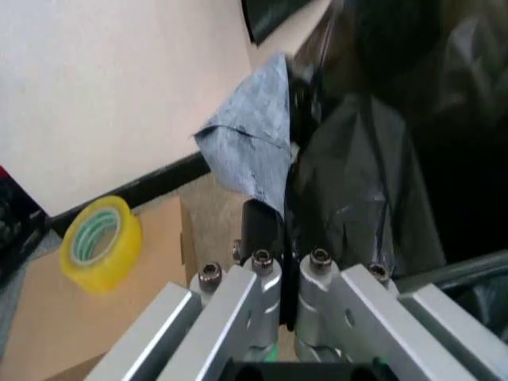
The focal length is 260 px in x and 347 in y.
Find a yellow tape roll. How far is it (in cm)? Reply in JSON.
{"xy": [103, 266], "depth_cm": 39.5}
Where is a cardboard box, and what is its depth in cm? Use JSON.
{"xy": [66, 327], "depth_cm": 39.4}
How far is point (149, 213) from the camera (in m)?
0.48
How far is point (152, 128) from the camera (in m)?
0.49
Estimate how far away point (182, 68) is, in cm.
44.5
